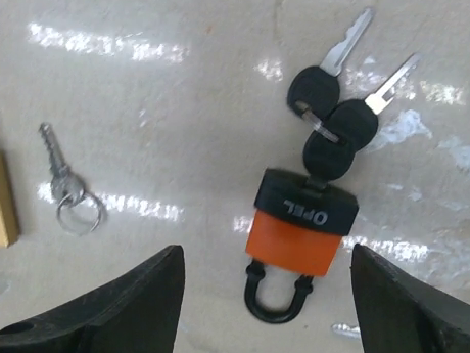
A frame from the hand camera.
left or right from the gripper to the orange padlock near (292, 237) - right
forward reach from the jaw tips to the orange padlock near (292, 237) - 1 in
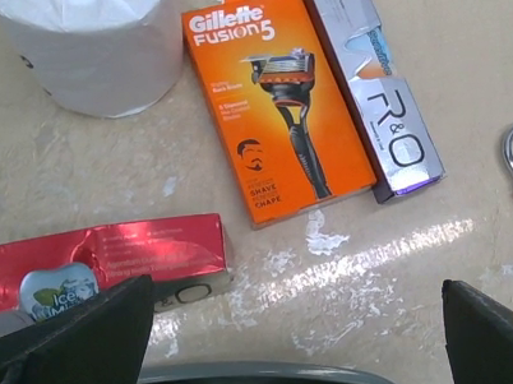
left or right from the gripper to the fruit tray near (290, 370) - left
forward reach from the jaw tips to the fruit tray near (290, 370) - 2 in
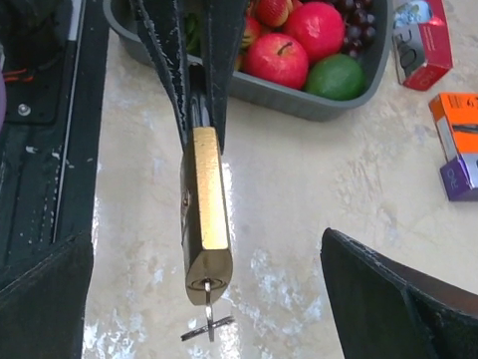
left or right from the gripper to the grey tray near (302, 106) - right
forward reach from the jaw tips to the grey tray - 12 in
